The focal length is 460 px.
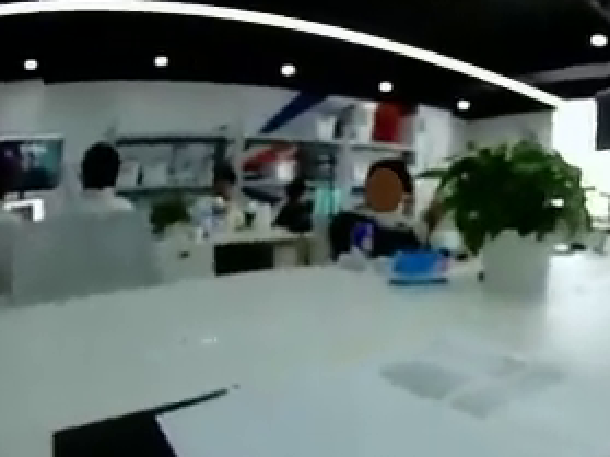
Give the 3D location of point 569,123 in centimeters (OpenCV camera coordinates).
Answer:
(329.9, -151.6, 526.3)

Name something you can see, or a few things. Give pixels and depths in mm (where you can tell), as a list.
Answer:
- white table (22, 385)
- potted plant (508, 211): 808 mm

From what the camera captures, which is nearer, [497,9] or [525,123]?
[497,9]

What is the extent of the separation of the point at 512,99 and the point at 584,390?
6.403m

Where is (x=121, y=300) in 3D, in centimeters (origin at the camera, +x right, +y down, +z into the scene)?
(-42.4, 13.4, 98.1)

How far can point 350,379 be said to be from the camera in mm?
429

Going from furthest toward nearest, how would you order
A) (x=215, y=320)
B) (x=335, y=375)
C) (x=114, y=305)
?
1. (x=114, y=305)
2. (x=215, y=320)
3. (x=335, y=375)

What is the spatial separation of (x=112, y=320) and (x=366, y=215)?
4.582 feet

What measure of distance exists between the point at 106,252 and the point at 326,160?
4.132m

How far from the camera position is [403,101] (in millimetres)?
6511

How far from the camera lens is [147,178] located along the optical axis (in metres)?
4.997

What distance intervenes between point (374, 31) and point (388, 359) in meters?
4.743

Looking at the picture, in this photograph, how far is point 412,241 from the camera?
1.909 meters

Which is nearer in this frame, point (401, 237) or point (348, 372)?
point (348, 372)

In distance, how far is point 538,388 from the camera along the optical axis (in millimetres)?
360

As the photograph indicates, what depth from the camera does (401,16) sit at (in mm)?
4257

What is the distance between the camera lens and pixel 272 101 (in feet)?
19.218

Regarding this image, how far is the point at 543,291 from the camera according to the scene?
0.850m
